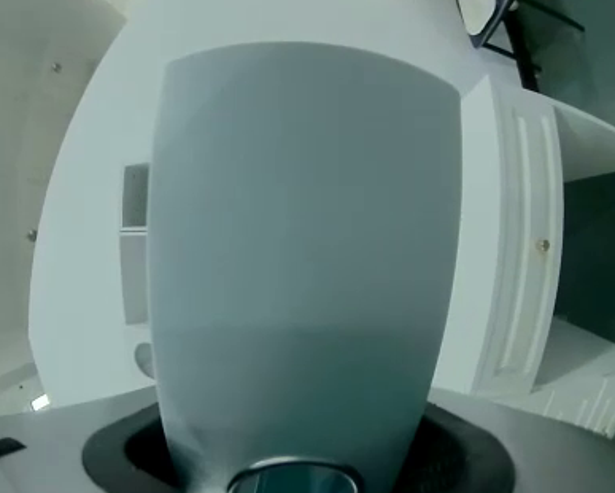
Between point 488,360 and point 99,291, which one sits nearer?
point 488,360

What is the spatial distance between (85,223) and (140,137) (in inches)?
25.38

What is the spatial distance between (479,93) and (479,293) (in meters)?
0.382

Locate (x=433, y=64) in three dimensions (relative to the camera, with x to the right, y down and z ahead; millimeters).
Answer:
(487, -700, 759)

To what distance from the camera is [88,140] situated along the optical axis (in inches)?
44.22

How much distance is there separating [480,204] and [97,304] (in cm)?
178.9

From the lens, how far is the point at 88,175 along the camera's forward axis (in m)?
1.118

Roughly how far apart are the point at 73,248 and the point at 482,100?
6.555 ft

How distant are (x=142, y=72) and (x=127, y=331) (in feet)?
4.712

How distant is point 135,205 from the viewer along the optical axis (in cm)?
88.6

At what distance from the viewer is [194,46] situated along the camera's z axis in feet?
3.330

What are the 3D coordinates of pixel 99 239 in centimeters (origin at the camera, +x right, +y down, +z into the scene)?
(-119.4, -5.9, 110.6)

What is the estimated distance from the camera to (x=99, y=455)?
0.107 feet

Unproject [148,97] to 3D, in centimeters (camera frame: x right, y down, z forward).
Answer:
(-84.9, -83.2, 105.1)

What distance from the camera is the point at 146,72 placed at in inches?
41.77

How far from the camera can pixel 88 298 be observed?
3.716 ft

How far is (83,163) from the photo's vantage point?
44.43 inches

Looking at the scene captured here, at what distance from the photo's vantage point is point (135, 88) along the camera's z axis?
42.08 inches

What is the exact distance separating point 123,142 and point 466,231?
158.1 cm
